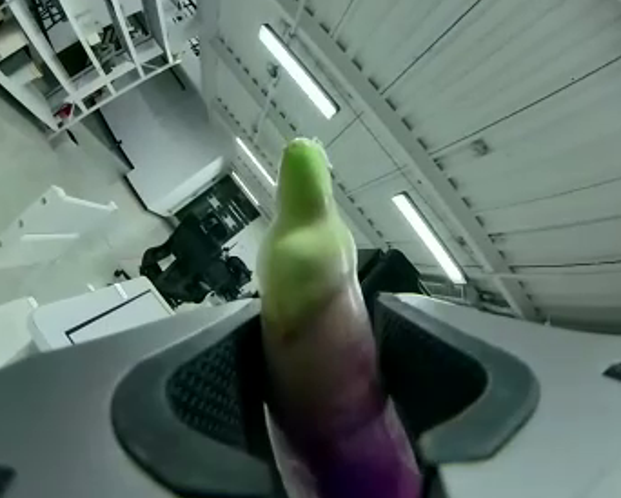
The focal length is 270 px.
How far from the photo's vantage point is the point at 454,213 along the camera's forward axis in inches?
94.53

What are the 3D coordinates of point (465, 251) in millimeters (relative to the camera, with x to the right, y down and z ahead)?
(1697, 99, 2844)

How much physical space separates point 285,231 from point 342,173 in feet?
12.48

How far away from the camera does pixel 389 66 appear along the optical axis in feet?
6.05

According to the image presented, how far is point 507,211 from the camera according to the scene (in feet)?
6.83

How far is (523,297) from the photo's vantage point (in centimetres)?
264.5

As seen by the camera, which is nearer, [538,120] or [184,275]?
[538,120]

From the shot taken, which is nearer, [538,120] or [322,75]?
[538,120]

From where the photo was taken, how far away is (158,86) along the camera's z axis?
403.4 cm

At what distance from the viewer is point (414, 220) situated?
2.58 metres

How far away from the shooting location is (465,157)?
2.00 m

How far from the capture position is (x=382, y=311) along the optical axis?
11.0 cm

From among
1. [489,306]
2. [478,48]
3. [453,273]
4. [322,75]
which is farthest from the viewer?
[489,306]

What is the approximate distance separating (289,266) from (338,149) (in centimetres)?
349.5

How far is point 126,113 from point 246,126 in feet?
7.27

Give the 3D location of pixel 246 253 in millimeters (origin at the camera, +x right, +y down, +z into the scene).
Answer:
(-1181, 106, 5110)

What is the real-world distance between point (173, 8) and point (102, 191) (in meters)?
2.72

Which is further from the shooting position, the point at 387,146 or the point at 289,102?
the point at 289,102

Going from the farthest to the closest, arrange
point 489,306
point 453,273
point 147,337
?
point 489,306
point 453,273
point 147,337

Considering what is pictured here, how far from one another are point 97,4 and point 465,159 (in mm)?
3727

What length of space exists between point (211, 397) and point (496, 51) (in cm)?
199.8

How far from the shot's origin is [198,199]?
4602 millimetres

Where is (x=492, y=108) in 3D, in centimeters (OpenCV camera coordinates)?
(127.9, -90.1, 149.8)
